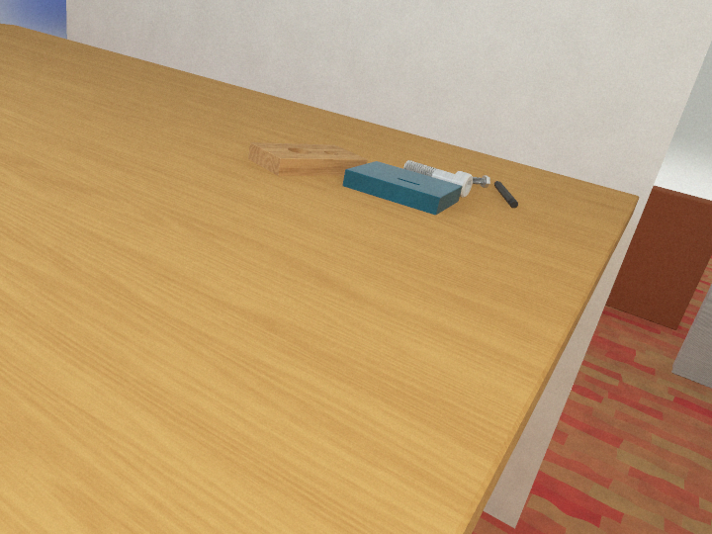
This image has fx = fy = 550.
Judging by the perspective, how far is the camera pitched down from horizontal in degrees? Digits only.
23

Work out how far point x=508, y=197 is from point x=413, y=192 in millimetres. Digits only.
137

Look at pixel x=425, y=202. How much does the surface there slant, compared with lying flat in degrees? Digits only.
90

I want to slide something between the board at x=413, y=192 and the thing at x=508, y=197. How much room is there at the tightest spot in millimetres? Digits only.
57

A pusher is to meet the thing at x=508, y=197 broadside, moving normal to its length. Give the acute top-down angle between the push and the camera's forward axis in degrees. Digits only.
88

